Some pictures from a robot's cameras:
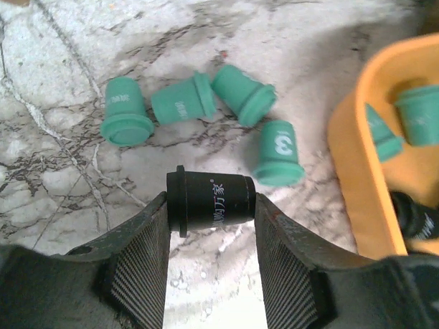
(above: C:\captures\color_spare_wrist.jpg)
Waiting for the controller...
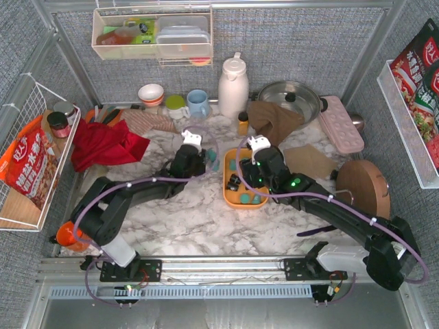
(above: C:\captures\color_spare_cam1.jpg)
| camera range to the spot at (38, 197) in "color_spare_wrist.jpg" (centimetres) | 20.4 |
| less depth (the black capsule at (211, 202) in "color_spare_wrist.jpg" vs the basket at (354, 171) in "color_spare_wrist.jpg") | black capsule |
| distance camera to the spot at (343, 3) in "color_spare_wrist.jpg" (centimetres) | 25.2 |
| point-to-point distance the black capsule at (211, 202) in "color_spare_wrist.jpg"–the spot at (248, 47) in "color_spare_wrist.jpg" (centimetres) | 15.8 |
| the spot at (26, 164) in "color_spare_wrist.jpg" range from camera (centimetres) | 20.7 |
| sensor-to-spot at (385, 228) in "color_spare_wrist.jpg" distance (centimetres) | 15.6 |
